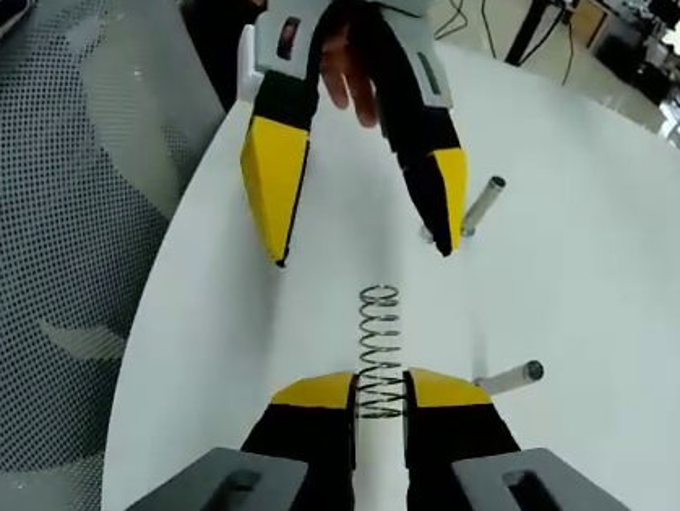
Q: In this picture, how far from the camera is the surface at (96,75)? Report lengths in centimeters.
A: roughly 16.2 centimeters
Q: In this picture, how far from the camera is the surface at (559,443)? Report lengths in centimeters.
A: roughly 17.3 centimeters
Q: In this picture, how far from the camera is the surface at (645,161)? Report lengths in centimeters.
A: roughly 39.8 centimeters
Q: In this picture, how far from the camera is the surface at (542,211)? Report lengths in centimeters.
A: roughly 28.2 centimeters
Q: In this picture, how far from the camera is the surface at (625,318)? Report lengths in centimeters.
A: roughly 23.1 centimeters
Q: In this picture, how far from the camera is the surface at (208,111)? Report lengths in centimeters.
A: roughly 27.4 centimeters
